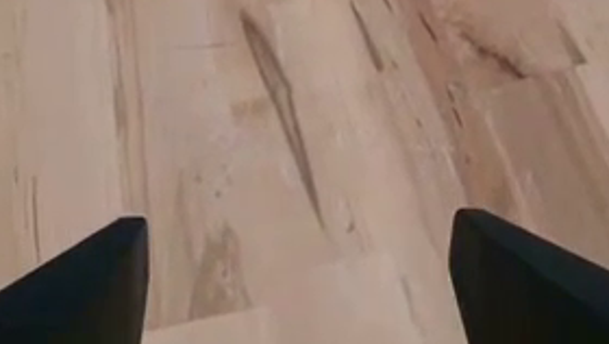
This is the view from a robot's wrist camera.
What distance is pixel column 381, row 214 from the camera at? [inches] Roughly 9.6 in.
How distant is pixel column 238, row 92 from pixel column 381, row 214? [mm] I'd say 74 mm.
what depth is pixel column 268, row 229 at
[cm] Pixel column 268, row 229 sits about 24.7 cm away.
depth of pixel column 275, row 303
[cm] It's 23.6 cm away.
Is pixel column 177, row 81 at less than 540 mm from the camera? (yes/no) yes
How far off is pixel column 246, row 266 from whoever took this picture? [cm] Roughly 24.2 cm from the viewpoint.
